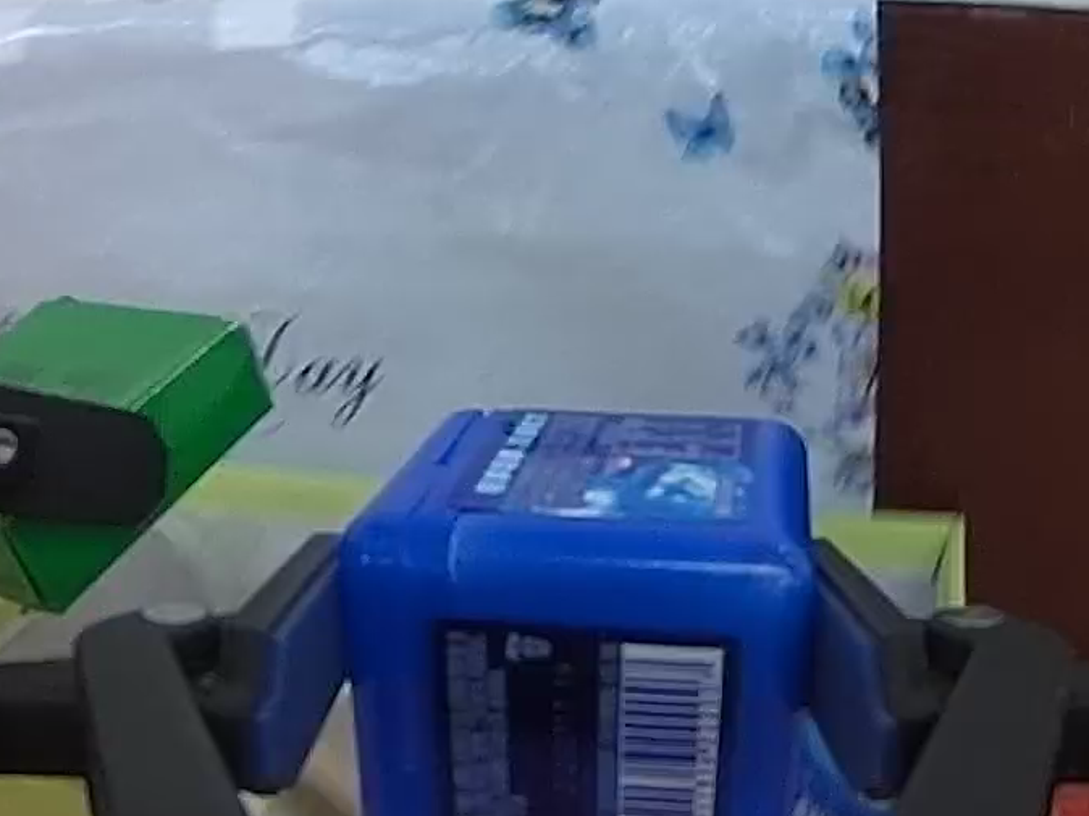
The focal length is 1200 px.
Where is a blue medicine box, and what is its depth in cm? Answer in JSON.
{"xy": [574, 597], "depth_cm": 11.3}
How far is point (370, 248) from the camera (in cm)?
36.5
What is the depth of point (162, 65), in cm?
36.5
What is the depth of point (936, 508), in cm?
34.7
